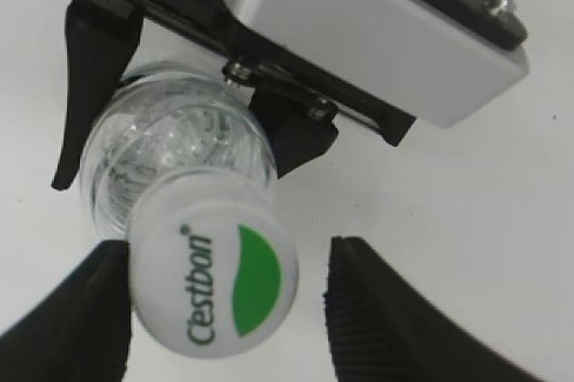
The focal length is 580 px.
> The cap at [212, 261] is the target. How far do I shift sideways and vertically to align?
Left: 0.4 cm / up: 1.5 cm
